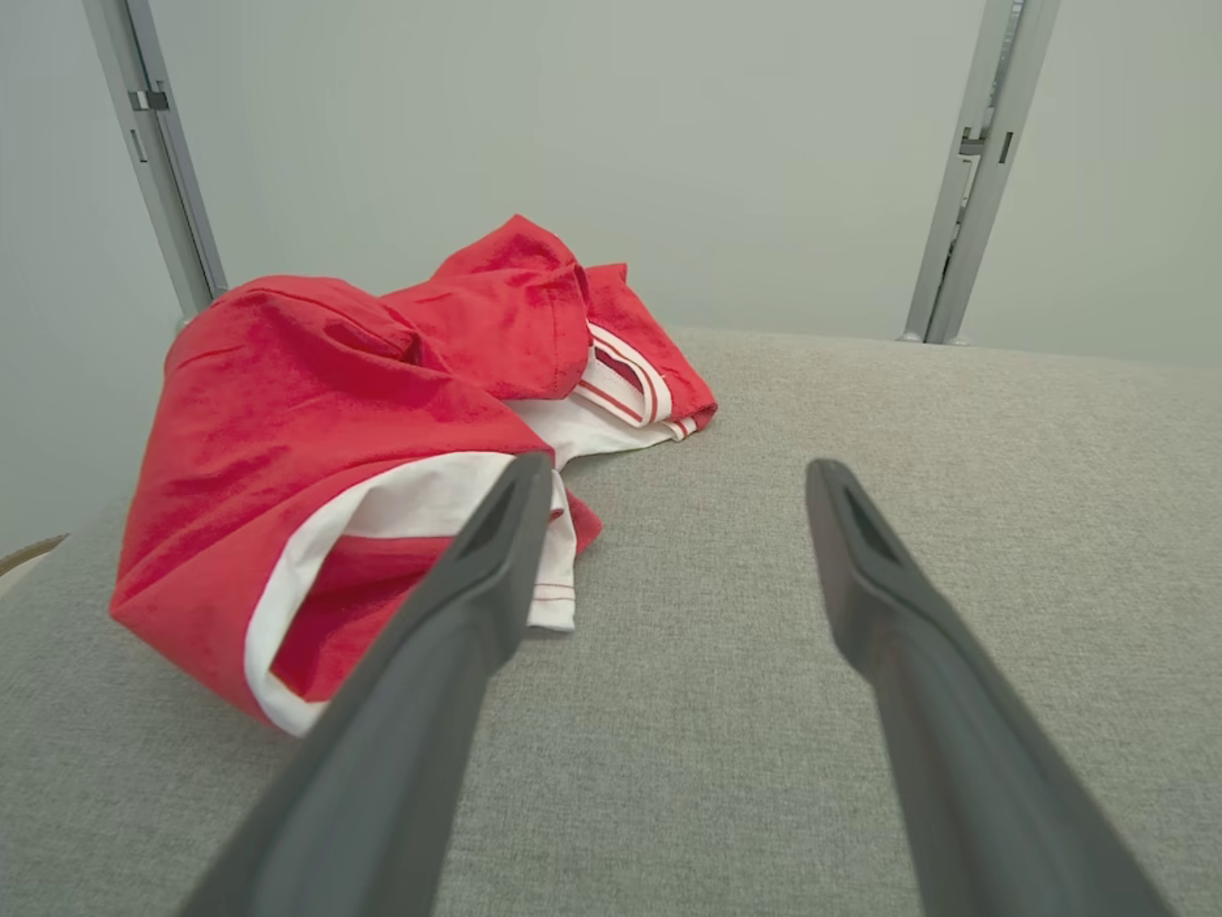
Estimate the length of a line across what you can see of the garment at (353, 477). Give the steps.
True size ≈ 27.7 cm
Endpoints: (120, 568), (680, 351)
Size in pixels = √((680 - 120)² + (568 - 351)²) = 601 px
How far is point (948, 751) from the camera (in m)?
0.06
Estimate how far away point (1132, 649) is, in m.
0.25
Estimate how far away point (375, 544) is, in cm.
20.8
